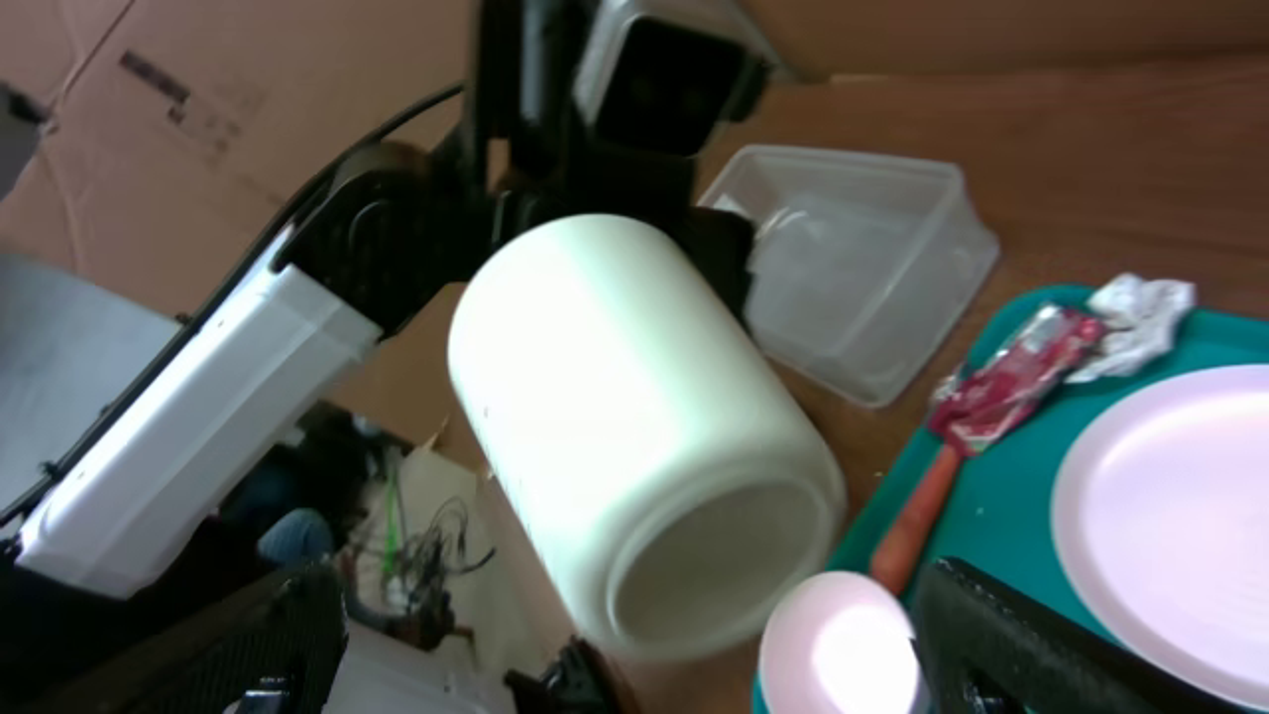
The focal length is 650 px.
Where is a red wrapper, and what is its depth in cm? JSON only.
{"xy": [984, 403], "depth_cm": 47.8}
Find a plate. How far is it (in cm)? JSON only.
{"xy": [1160, 488], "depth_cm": 38.8}
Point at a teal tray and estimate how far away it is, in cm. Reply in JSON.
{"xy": [994, 524], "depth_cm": 45.2}
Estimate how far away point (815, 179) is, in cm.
69.9
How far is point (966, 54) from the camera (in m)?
0.701
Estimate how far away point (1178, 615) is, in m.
0.355
